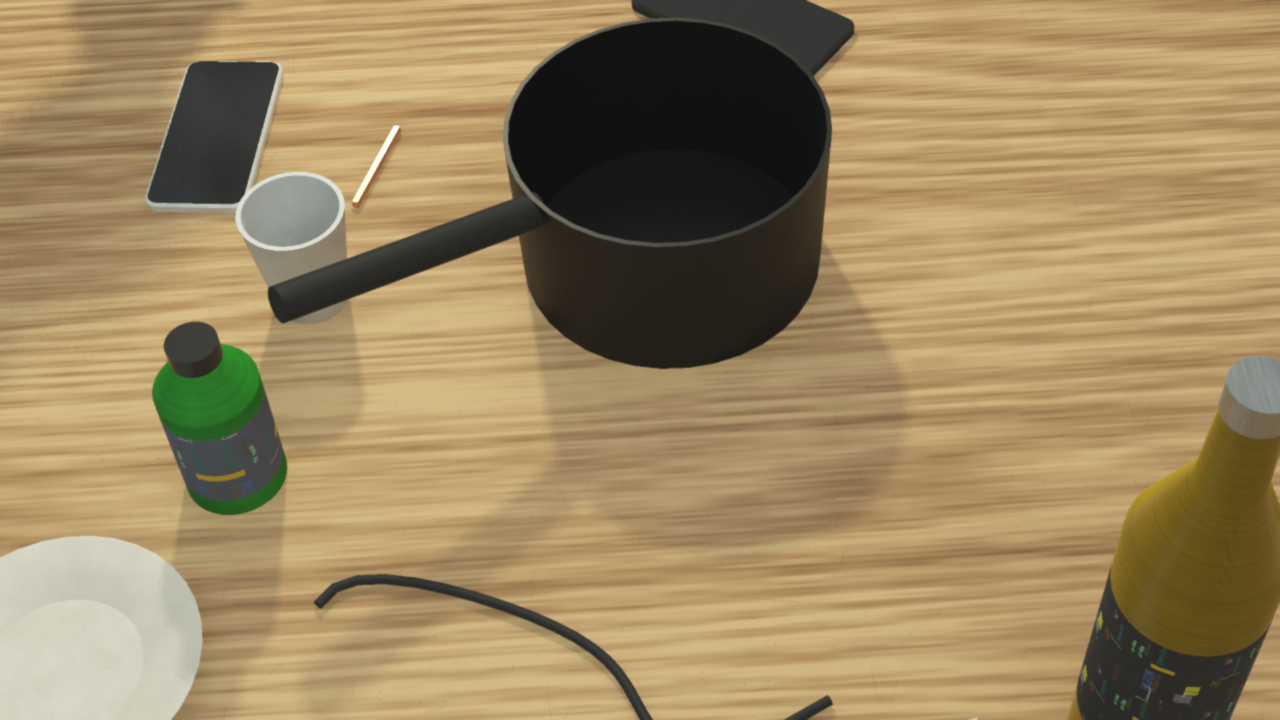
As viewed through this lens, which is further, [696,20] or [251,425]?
[696,20]

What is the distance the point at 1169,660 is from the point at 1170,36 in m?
0.62

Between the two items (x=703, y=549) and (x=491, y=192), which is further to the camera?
(x=491, y=192)

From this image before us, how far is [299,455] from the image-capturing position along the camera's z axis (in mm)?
1125

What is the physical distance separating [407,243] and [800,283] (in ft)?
0.83

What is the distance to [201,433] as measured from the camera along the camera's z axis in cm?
103.7

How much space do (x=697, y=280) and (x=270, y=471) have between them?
275 millimetres

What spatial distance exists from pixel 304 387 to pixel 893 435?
365mm

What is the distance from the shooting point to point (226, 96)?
131.9 cm

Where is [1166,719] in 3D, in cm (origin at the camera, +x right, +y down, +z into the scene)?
(25.3, 17.3, 89.3)

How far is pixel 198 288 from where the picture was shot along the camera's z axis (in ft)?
3.98

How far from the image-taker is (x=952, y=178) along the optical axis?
4.106 ft

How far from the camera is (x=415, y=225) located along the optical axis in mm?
1243

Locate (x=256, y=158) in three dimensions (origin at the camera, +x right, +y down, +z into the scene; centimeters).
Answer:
(-26.4, -13.9, 127.9)

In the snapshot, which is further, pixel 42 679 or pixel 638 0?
pixel 638 0

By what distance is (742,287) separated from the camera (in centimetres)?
110.9

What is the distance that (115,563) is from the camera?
1.06 meters
